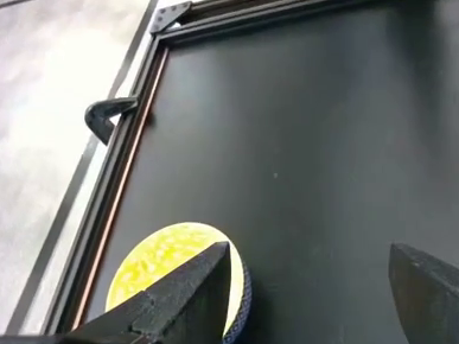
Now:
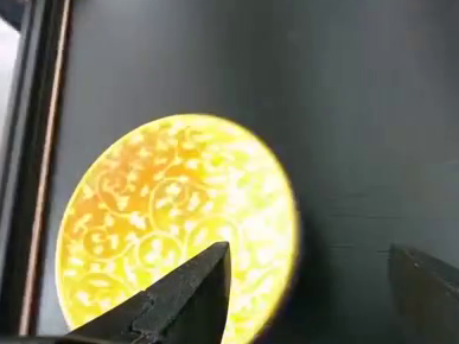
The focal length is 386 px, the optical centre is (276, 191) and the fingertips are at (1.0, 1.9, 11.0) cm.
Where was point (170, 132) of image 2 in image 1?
[186, 230]
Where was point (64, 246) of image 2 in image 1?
[114, 290]
